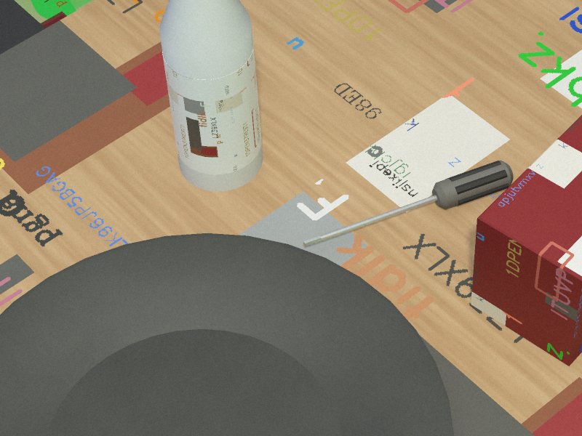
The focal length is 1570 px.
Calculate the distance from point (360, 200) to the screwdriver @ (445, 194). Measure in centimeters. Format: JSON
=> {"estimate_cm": 5.1}
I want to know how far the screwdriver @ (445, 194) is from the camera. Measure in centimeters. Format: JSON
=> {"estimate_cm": 88.8}
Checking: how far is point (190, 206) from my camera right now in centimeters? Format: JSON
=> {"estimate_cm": 91.1}
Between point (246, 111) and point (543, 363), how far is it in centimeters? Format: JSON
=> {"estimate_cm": 21.4}
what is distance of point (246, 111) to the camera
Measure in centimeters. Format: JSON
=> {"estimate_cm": 87.9}
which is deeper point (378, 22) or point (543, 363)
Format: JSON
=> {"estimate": "point (378, 22)"}
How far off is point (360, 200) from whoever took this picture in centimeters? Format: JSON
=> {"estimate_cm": 90.8}
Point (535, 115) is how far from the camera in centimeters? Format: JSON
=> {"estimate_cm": 94.5}
